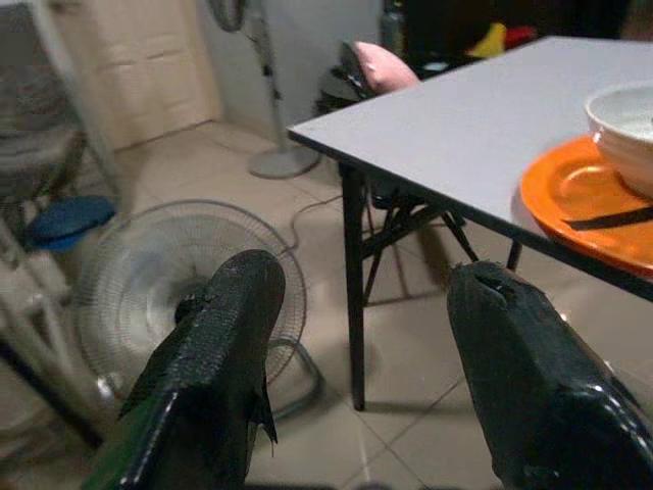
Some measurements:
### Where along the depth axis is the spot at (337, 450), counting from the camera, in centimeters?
87.2

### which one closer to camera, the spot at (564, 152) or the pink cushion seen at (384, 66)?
spot at (564, 152)

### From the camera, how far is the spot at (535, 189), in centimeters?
35.0

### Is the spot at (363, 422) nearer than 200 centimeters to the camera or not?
Yes

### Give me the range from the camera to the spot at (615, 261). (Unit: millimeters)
277

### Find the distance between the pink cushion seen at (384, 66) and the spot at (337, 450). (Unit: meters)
0.848

